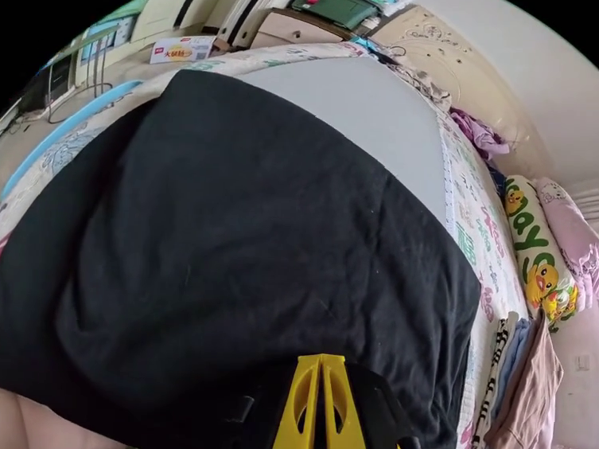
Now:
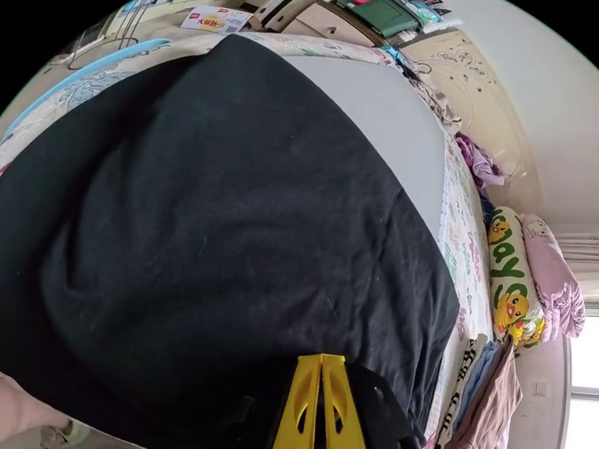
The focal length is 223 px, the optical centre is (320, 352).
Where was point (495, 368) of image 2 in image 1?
[530, 347]
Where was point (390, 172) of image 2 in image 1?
[373, 161]
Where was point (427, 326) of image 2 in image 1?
[444, 311]
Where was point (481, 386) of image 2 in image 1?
[517, 368]
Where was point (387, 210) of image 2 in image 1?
[377, 200]
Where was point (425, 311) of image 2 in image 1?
[439, 297]
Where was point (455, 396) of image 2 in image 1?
[491, 381]
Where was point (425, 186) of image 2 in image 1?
[422, 168]
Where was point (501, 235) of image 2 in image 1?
[518, 205]
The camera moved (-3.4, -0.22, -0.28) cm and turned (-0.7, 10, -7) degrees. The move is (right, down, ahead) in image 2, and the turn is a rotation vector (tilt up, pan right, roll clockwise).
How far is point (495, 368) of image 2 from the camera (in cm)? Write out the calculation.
Same point in image 1: (530, 347)
Lens distortion: too large to triangulate
Estimated depth ≈ 51.2 cm
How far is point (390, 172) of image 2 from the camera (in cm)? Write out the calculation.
Same point in image 1: (373, 161)
Lens distortion: too large to triangulate
Estimated depth ≈ 23.9 cm
